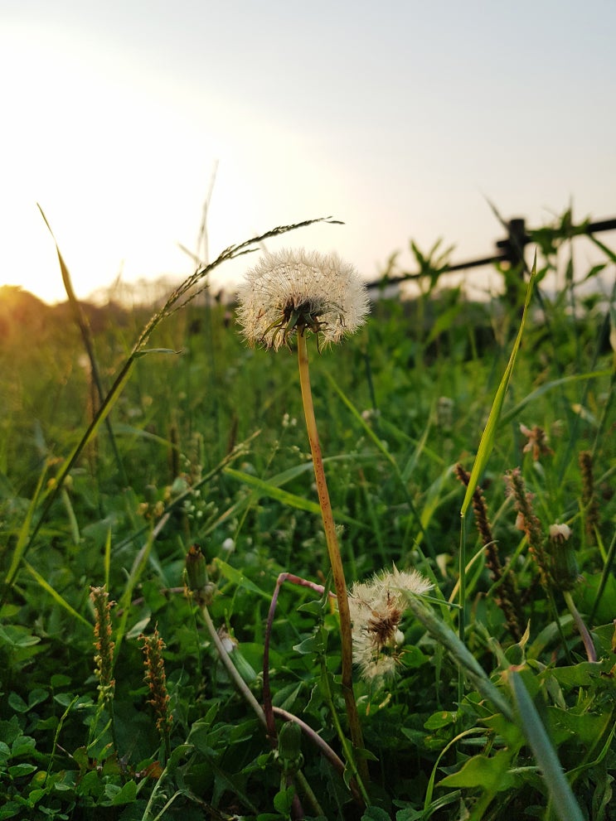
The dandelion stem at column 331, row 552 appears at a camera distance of 339 mm.
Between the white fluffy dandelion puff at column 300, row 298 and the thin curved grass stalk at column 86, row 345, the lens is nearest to the white fluffy dandelion puff.
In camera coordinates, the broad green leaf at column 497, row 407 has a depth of 338 mm.
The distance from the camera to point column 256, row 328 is 356 mm.
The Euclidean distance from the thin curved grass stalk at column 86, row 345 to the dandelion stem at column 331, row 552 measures 200 mm.
